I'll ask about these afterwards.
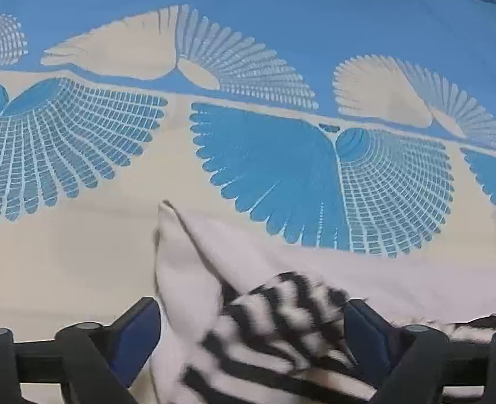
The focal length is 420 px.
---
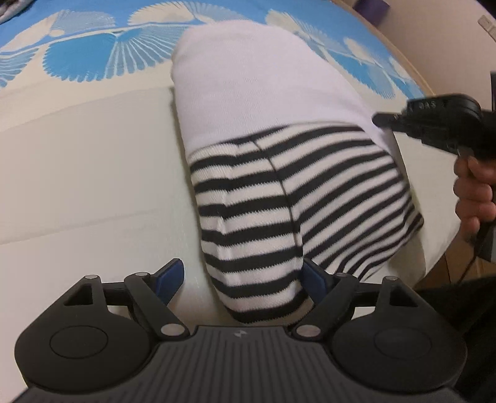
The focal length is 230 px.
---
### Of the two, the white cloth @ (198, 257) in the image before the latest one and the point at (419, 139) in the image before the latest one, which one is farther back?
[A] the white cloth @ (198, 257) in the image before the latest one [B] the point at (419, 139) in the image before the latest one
[B]

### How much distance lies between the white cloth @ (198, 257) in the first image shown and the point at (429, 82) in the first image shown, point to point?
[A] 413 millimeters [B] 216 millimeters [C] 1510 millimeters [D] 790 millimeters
[A]

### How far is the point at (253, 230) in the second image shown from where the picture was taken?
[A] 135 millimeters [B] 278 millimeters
[A]

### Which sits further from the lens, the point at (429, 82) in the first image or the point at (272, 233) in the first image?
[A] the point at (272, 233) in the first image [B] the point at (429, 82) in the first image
[B]

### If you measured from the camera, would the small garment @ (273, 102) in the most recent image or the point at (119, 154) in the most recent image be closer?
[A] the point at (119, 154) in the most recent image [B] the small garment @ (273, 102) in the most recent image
[B]

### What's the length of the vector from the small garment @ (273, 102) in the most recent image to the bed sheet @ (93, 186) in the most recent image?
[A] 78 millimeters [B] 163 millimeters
[B]

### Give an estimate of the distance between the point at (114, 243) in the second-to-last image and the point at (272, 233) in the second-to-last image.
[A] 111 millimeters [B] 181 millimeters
[A]

